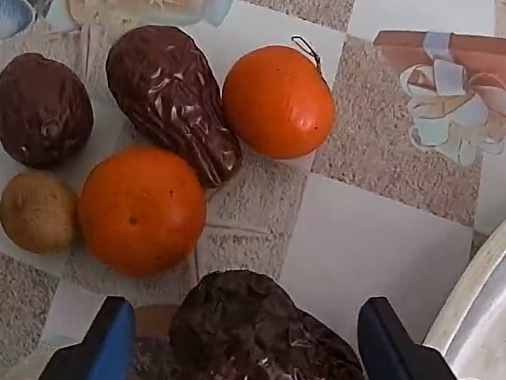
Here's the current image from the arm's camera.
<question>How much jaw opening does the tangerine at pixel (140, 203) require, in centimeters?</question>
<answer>3.4cm</answer>
